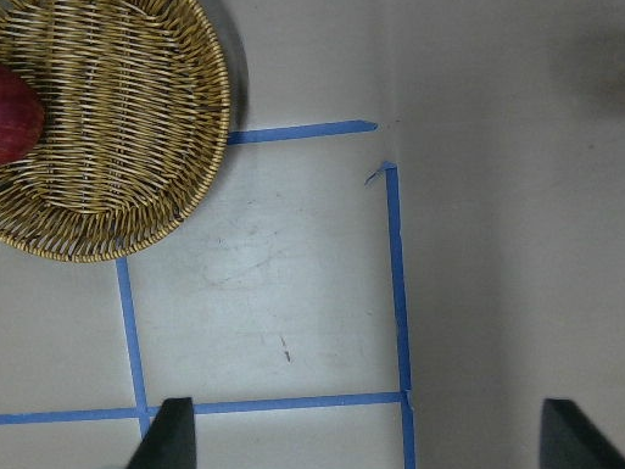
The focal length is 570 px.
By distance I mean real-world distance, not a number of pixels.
As the crow flies, pixel (300, 461) to pixel (77, 401) is 21.2 centimeters.
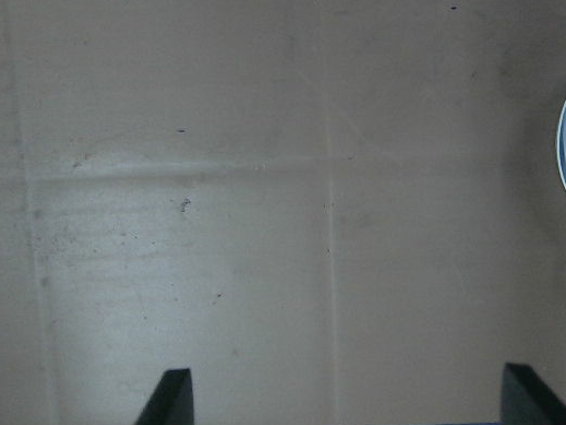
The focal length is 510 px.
As the crow flies, pixel (532, 232) to pixel (70, 224) is 38.6 centimeters.
